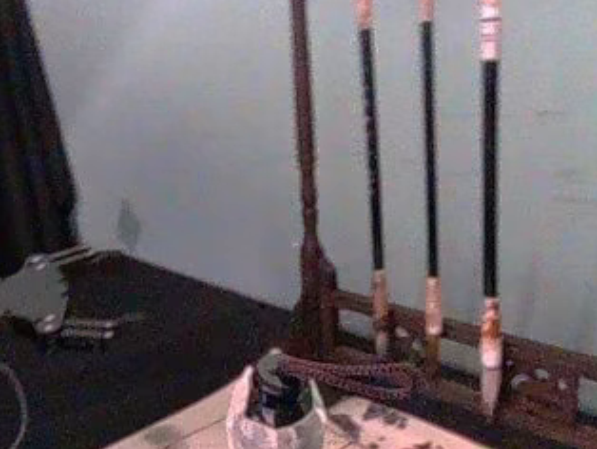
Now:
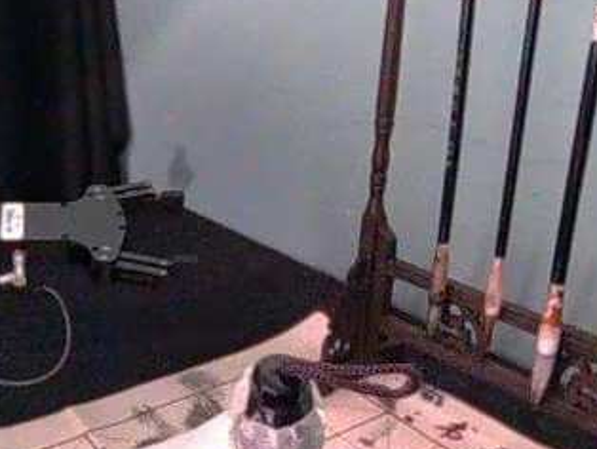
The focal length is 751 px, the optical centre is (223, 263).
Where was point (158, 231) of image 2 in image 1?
[102, 292]
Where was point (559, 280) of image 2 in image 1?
[492, 292]
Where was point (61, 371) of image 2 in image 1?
[21, 447]
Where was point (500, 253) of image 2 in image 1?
[434, 273]
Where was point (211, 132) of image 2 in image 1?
[148, 184]
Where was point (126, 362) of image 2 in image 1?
[86, 428]
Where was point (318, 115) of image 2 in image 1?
[248, 156]
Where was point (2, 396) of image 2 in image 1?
out of view
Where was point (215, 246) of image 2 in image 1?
[166, 297]
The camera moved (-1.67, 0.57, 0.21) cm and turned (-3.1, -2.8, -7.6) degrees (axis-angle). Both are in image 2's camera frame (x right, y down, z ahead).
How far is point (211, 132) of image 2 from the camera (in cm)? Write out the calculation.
In image 1: (148, 184)
Lens distortion: small
Without the rotation = (148, 184) rotated by (3.1, 2.8, 7.6) degrees = (198, 136)
Parallax in x = 198 - 211 = -13 px
Pixels from centre = 198 - 223 = -25 px
Depth = (focal length * move right - pixels from centre * move ahead) / parallax = (751 * (-1.67) - (-25) * 0.21) / (-13) = (-1254.17 - (-5.25)) / (-13) = -1248.92 / (-13) = 96.1 cm
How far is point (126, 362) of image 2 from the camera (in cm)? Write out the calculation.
In image 1: (86, 428)
Lens distortion: small
Without the rotation = (86, 428) rotated by (3.1, 2.8, 7.6) degrees = (107, 368)
Parallax in x = 107 - 126 = -19 px
Pixels from centre = 107 - 223 = -116 px
Depth = (focal length * move right - pixels from centre * move ahead) / parallax = (751 * (-1.67) - (-116) * 0.21) / (-19) = (-1254.17 - (-24.36)) / (-19) = -1229.81 / (-19) = 64.7 cm
